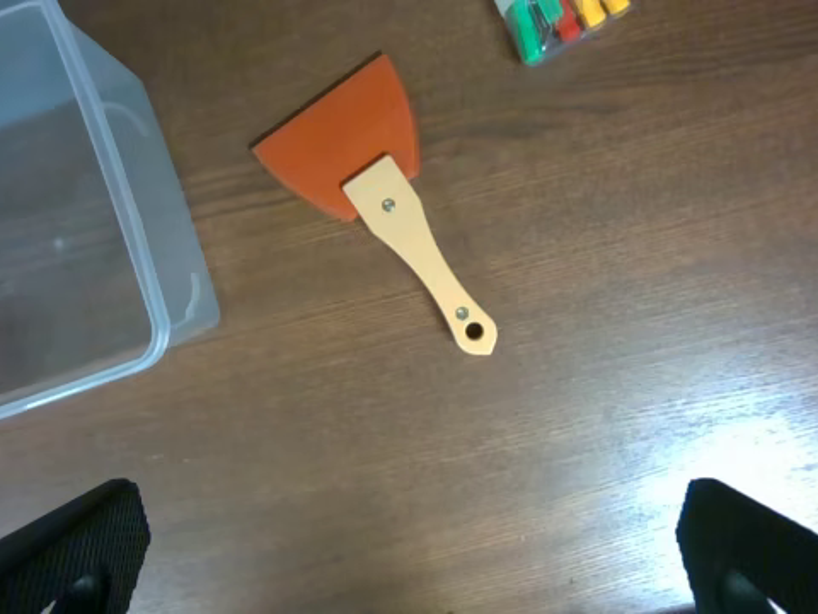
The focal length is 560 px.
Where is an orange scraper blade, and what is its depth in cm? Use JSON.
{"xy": [353, 127], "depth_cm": 32.8}
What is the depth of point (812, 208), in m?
0.326
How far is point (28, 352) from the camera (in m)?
0.357
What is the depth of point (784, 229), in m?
0.328
